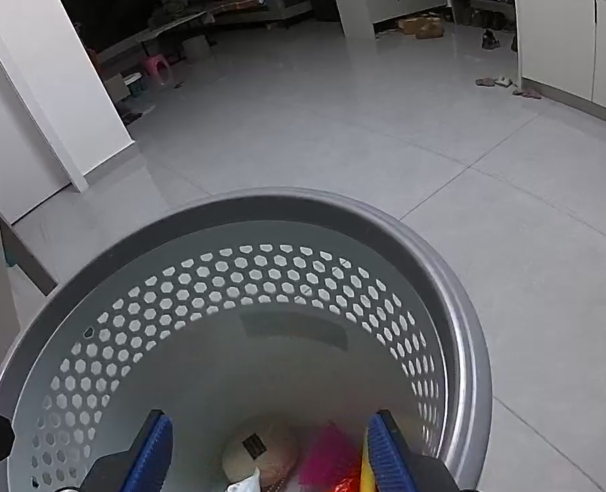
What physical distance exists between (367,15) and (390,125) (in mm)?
1780

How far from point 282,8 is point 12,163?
3.076m

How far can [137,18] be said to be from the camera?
18.264 feet

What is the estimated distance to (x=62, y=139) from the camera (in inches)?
79.53

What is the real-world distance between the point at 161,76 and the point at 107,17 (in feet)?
9.323

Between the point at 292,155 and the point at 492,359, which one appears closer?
the point at 492,359

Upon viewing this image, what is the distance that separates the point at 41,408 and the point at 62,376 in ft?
0.089

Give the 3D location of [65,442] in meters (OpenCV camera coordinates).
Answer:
(-0.154, 0.121, 0.208)

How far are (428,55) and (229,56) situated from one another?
1944mm

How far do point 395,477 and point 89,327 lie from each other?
230 millimetres

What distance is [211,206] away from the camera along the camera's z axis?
25.8 cm

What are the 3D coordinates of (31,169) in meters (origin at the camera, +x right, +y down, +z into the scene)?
(-1.677, -0.571, 2.156)

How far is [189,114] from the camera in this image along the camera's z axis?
2585mm

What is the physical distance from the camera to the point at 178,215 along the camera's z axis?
0.844 feet

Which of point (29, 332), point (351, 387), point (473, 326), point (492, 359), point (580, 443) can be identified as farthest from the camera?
point (492, 359)

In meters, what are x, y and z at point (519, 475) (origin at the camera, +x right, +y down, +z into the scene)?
(0.462, 0.443, 0.661)

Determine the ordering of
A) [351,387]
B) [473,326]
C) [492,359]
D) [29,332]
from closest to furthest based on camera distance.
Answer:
[473,326] → [29,332] → [351,387] → [492,359]

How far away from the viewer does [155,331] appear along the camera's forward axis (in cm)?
28.3

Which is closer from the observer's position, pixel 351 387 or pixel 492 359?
pixel 351 387

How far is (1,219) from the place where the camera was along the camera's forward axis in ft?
2.901

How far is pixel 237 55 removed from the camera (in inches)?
140.82

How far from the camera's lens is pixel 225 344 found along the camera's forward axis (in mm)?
312

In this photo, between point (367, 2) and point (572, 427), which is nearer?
point (572, 427)
